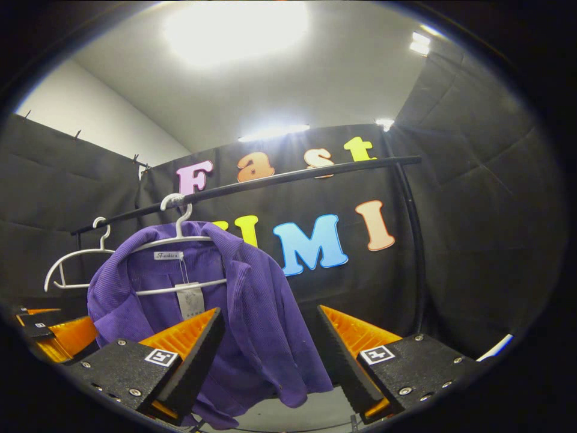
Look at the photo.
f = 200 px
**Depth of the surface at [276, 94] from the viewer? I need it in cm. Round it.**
223 cm.

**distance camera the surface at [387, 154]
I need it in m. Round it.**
1.09 m.

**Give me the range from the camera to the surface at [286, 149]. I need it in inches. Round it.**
45 in.

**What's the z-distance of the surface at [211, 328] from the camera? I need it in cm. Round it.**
11 cm.

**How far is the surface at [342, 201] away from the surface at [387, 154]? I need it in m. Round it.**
0.52 m.

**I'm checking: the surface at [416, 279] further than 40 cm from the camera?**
Yes.

